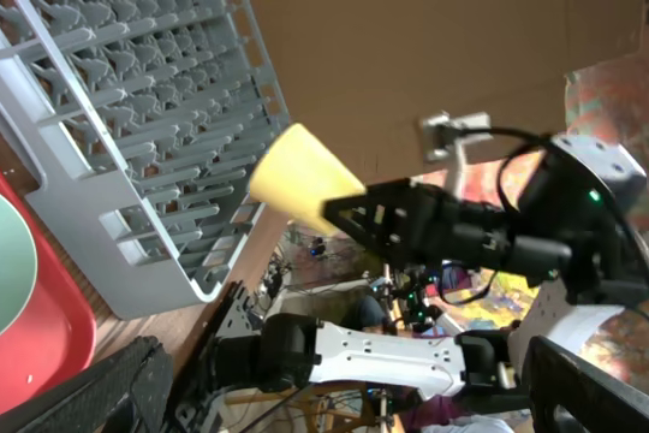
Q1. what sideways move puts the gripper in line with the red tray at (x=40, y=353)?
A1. 25.6 cm to the left to line up with the red tray at (x=40, y=353).

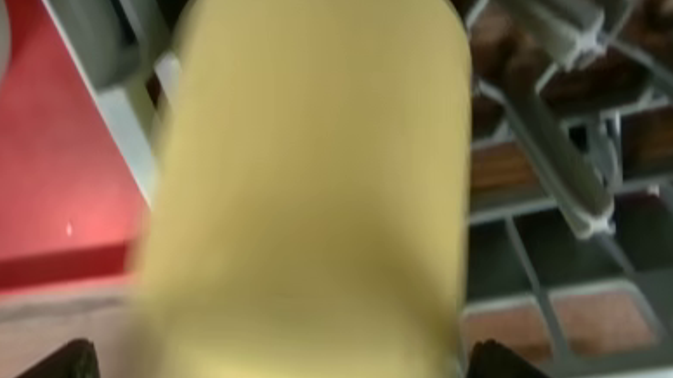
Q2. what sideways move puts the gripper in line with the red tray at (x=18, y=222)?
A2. 13.5 cm to the left to line up with the red tray at (x=18, y=222).

